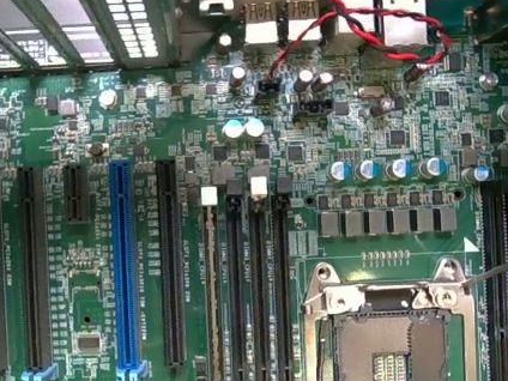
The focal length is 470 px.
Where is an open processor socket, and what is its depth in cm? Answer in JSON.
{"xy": [394, 369], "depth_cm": 21.2}
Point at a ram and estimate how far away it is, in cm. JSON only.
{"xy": [211, 286], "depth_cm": 20.6}
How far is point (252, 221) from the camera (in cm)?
20.9
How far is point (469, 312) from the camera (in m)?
0.210
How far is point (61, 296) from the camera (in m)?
0.216
